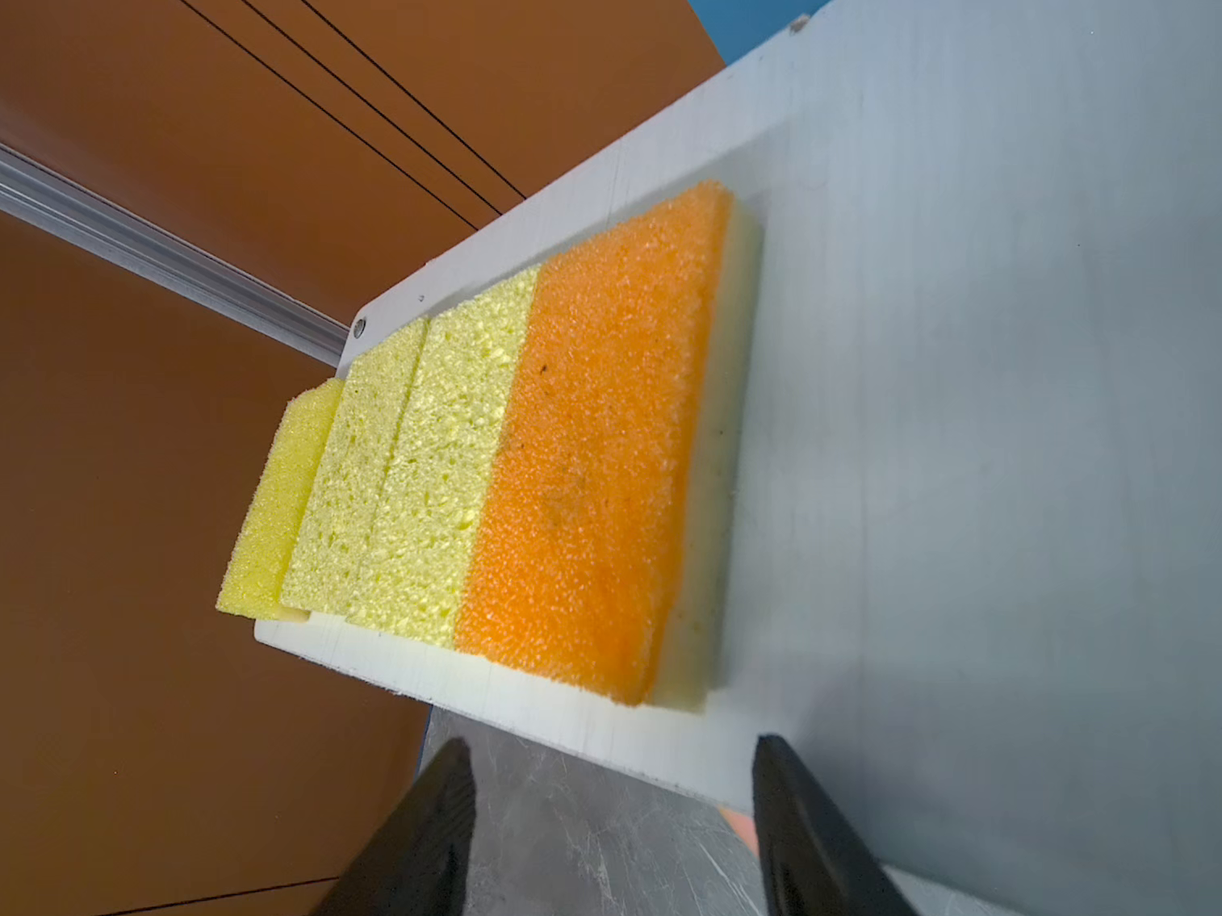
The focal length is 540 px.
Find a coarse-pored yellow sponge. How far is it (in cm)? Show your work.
Position in the image: (449, 436)
Edge pixels: (399, 634), (479, 294)
Size in the image = √((479 − 399)² + (634 − 294)²) = 349 px
Actual size ≈ 11.9 cm
Depth = focal length × actual size ÷ size in the image = 540 × 11.9 ÷ 349 = 18.4 cm
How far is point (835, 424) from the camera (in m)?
0.114
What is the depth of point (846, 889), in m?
0.061
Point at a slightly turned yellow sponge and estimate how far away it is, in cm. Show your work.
Position in the image: (261, 557)
Edge pixels: (259, 618), (295, 399)
Size in the image = √((295 − 259)² + (618 − 399)²) = 222 px
Actual size ≈ 11.8 cm
Depth = focal length × actual size ÷ size in the image = 540 × 11.8 ÷ 222 = 28.7 cm
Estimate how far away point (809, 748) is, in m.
0.098
